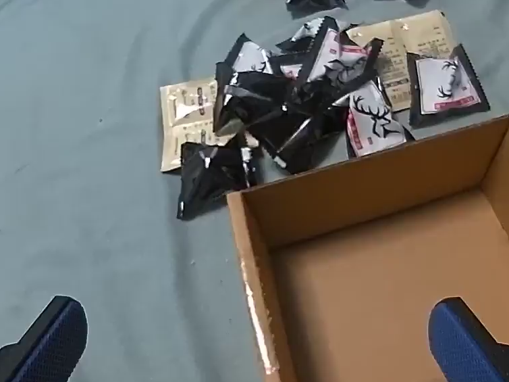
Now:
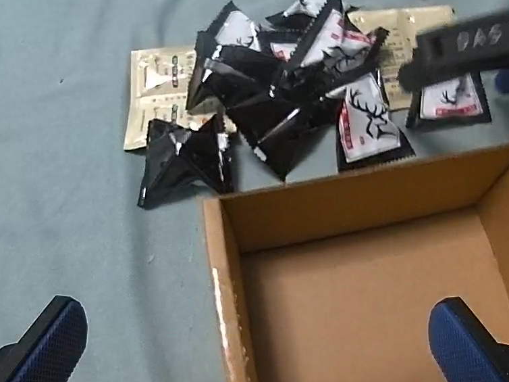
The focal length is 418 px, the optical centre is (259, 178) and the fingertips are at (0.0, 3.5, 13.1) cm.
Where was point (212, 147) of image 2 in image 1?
[238, 160]
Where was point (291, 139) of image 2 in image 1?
[307, 147]
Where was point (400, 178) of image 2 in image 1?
[397, 162]
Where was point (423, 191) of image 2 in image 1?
[425, 173]
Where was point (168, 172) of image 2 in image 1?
[200, 185]
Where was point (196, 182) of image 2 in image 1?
[226, 192]
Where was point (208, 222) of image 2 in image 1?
[233, 215]
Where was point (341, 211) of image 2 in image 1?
[354, 199]
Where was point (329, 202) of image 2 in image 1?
[341, 190]
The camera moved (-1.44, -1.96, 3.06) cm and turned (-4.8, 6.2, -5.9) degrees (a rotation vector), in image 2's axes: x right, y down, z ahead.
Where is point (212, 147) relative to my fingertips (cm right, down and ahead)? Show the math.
In image 1: (238, 160)
Lens distortion: small
Without the rotation = (238, 160) rotated by (4.8, -6.2, 5.9) degrees = (196, 120)
Shift in y = 120 - 147 = -27 px
Pixels from centre = 120 - 178 = -58 px
Depth = (focal length × move down - pixels from centre × move ahead) / shift = (418 × (-1.96) - (-58) × 3.06) / (-27) = (-819.28 - (-177.48)) / (-27) = -641.8 / (-27) = 23.8 cm
Right of the camera = (x - centre x) × depth / focal length = (212 - 259) × 23.8 / 418 = -2.7 cm
Down from the camera = (y - centre y) × depth / focal length = (147 - 178) × 23.8 / 418 = -1.8 cm
From the fingertips = (right, down, depth) - fingertips = (-2.7, -1.8, 23.8) - (0.0, 3.5, 13.1) = (-2.7, -5.3, 10.7) cm
Between the fingers? no
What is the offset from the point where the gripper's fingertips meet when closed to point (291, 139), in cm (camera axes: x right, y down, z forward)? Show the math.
In image 1: (307, 147)
Lens distortion: small
Without the rotation = (307, 147) rotated by (4.8, -6.2, 5.9) degrees = (267, 115)
Shift in x = 267 - 291 = -24 px
Pixels from centre = 267 - 259 = 8 px
Depth = (focal length × move right - pixels from centre × move ahead) / shift = (418 × (-1.44) - 8 × 3.06) / (-24) = (-601.92 - 24.48) / (-24) = -626.4 / (-24) = 26.1 cm
Right of the camera = (x - centre x) × depth / focal length = (291 - 259) × 26.1 / 418 = 2.0 cm
Down from the camera = (y - centre y) × depth / focal length = (139 - 178) × 26.1 / 418 = -2.4 cm
From the fingertips = (right, down, depth) - fingertips = (2.0, -2.4, 26.1) - (0.0, 3.5, 13.1) = (2.0, -5.9, 13.0) cm
Between the fingers? no
